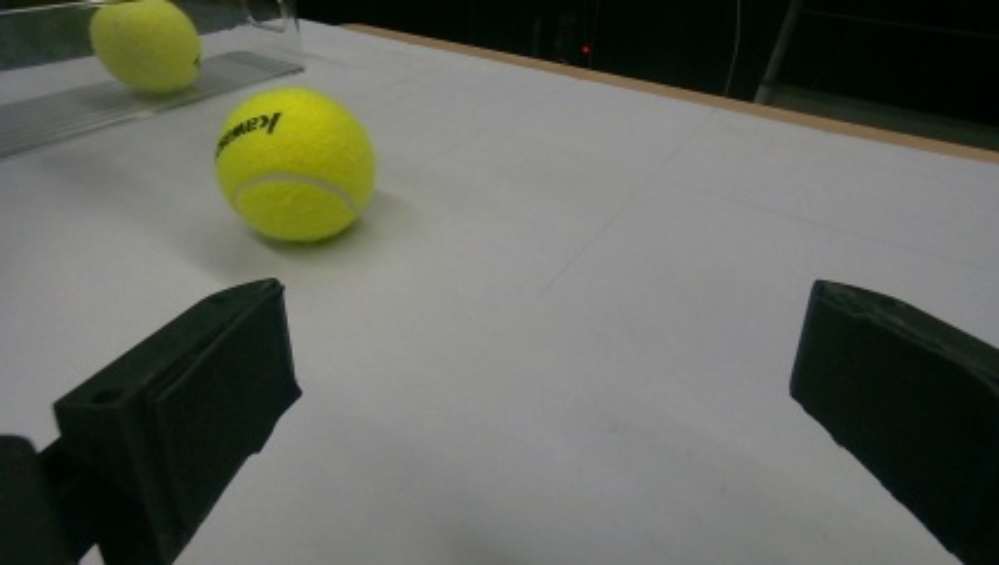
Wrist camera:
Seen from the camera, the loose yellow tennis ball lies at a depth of 199 millimetres.
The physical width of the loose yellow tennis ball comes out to 62 millimetres.
